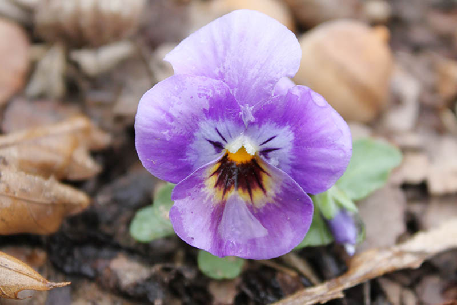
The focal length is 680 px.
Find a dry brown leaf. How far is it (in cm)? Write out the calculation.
Position in the image: (102, 56)
Edge pixels: (72, 60), (135, 48)
Size in pixels = √((135 - 72)² + (60 - 48)²) = 64 px
Physical size ≈ 1.4 cm
Distance from the camera = focal length · physical size / size in pixels = 680 · 1.4 / 64 = 14.9 cm
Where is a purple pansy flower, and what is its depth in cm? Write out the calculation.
Position in the image: (241, 138)
Edge pixels: (222, 16), (258, 258)
Size in pixels = √((258 - 222)² + (258 - 16)²) = 245 px
Physical size ≈ 3.7 cm
Distance from the camera = focal length · physical size / size in pixels = 680 · 3.7 / 245 = 10.3 cm
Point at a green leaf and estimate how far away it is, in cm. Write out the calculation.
Position in the image: (368, 167)
Edge pixels: (345, 193), (388, 144)
Size in pixels = √((388 - 345)² + (193 - 144)²) = 65 px
Physical size ≈ 1.2 cm
Distance from the camera = focal length · physical size / size in pixels = 680 · 1.2 / 65 = 12.6 cm
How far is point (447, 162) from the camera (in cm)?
15.2
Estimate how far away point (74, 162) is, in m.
0.13
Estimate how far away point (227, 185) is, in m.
0.10
